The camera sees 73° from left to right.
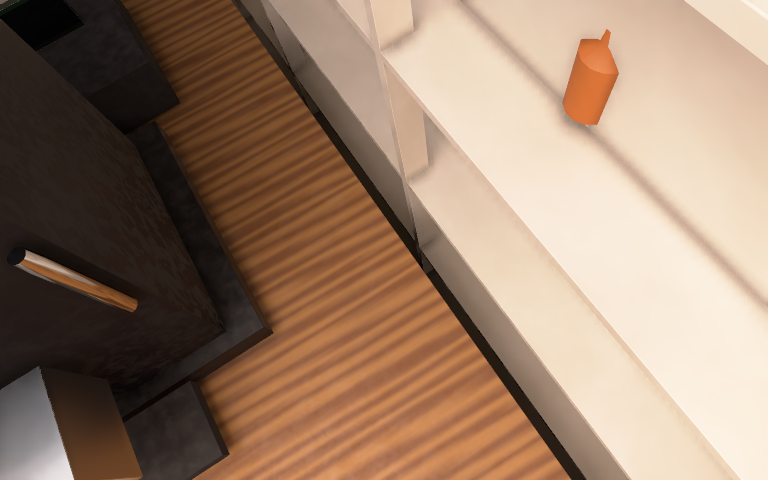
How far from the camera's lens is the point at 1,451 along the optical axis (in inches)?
38.54

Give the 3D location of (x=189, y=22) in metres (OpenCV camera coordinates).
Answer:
(-0.806, -0.901, 2.139)

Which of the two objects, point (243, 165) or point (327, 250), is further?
point (243, 165)

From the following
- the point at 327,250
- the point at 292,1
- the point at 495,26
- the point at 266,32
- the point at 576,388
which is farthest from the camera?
the point at 266,32

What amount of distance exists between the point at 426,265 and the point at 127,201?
1444 mm

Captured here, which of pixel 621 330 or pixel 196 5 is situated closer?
pixel 621 330

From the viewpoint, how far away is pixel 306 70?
8.840 feet

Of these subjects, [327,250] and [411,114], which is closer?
[411,114]

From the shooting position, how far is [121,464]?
109.4cm

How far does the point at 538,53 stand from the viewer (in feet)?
3.302

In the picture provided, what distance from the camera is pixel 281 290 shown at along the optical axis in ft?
5.376

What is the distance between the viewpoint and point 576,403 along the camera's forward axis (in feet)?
4.502

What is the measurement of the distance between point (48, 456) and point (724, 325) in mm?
1212

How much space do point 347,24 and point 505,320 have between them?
1313 mm

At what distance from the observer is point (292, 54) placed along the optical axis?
260.7 centimetres

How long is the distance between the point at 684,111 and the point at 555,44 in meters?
0.281

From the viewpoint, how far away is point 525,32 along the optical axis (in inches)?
39.58

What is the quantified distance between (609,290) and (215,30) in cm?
187.7

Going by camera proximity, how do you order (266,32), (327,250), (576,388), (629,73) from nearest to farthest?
(629,73) < (576,388) < (327,250) < (266,32)

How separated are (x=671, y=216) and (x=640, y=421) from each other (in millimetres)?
682

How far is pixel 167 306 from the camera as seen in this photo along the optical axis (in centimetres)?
122.5

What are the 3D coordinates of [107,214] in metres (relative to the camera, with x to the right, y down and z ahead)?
(-0.631, -0.058, 1.178)

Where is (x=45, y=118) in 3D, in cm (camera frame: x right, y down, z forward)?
(-76.9, -27.6, 117.3)
